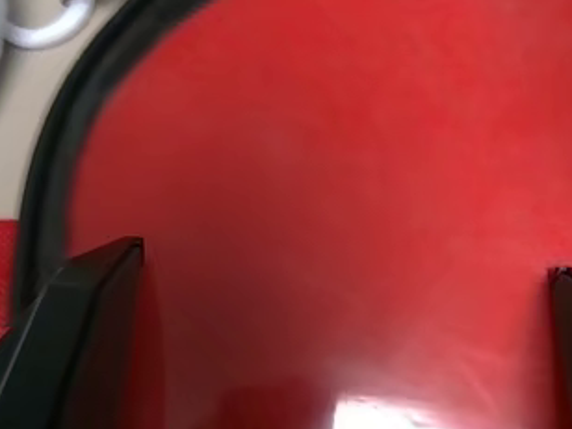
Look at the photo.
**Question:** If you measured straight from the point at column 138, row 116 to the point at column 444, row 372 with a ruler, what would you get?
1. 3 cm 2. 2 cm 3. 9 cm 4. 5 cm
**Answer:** 3. 9 cm

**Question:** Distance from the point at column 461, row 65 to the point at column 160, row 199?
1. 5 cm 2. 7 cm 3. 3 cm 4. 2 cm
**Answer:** 2. 7 cm

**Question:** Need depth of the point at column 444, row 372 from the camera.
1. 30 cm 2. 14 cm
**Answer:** 2. 14 cm

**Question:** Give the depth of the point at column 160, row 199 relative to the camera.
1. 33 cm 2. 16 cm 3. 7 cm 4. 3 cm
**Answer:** 2. 16 cm

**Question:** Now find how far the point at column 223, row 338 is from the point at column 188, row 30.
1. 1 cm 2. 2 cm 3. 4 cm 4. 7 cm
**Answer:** 4. 7 cm

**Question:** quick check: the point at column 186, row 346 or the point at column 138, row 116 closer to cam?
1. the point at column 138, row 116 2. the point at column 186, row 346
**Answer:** 2. the point at column 186, row 346

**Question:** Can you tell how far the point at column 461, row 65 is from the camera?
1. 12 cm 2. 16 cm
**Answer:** 2. 16 cm

